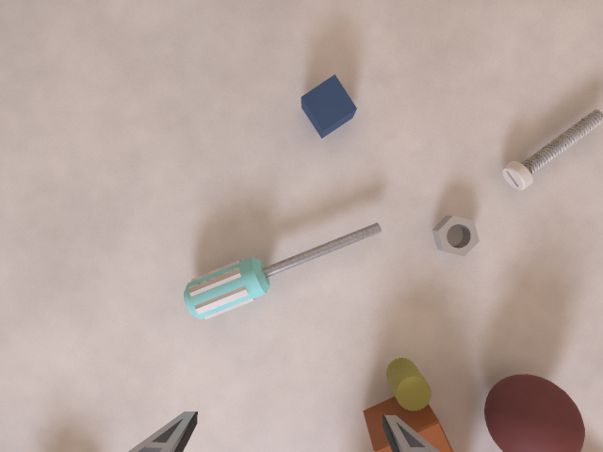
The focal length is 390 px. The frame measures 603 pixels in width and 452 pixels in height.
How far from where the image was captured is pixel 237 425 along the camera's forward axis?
218mm

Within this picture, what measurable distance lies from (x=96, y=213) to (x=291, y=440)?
0.167m

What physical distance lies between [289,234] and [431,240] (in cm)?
7.7

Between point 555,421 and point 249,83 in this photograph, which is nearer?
point 555,421

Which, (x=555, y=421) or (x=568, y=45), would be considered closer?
(x=555, y=421)

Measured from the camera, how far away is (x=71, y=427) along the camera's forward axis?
220 mm

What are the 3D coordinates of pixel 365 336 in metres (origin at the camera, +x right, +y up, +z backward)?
(0.035, -0.061, -0.215)

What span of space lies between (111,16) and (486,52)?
0.203m

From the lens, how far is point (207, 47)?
0.210 meters

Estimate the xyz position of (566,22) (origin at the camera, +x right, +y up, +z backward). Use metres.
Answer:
(0.141, 0.108, -0.206)

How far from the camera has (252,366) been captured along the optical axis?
0.710ft

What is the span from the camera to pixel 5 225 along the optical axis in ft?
0.708

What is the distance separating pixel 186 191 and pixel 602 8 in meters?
0.243

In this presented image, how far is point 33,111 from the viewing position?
213mm

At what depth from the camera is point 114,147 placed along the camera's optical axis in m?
0.213

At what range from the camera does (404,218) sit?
212 millimetres
